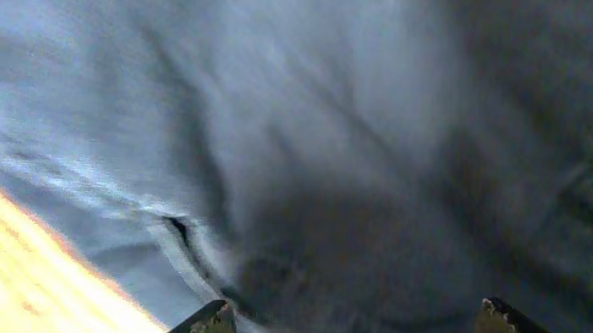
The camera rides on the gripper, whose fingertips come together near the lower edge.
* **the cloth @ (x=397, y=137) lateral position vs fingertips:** right: 13 mm
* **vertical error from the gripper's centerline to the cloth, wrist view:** up: 32 mm
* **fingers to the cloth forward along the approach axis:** 38 mm
